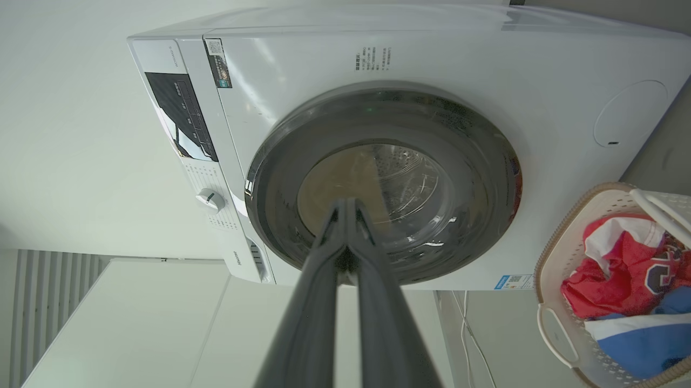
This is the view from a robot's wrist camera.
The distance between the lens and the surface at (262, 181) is 44 cm.
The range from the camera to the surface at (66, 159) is 115 cm.
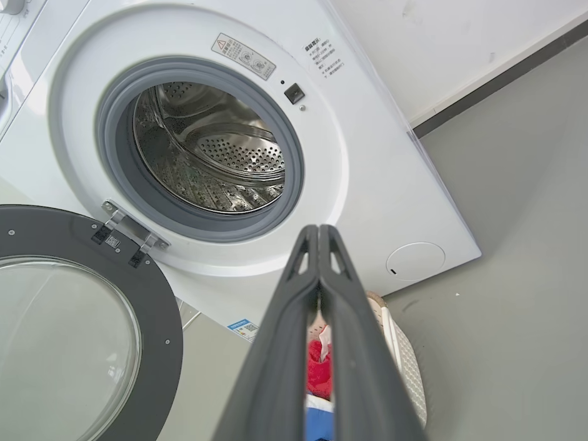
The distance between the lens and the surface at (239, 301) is 73 cm.
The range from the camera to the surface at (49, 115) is 48 cm.
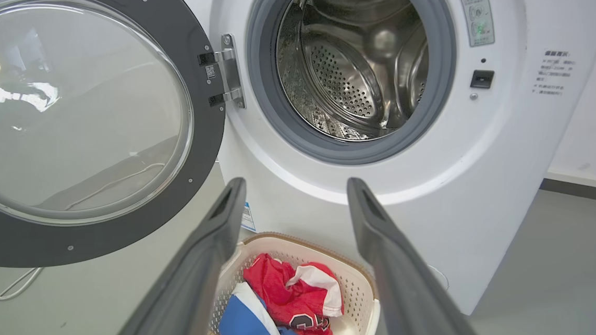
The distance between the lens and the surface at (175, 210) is 48 cm.
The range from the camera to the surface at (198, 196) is 99 cm.
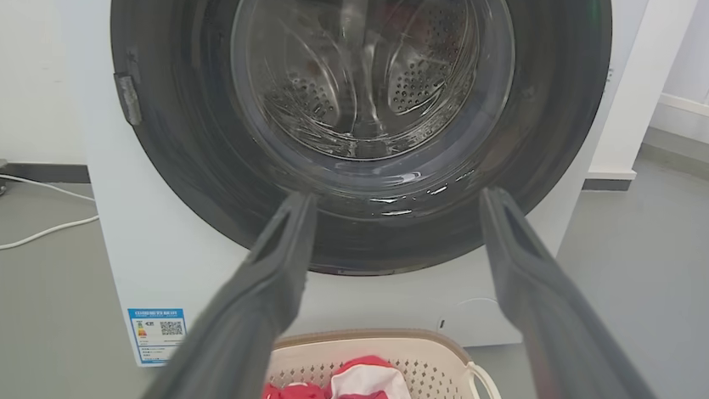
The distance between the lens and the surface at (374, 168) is 55 cm.
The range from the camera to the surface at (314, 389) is 54 cm.
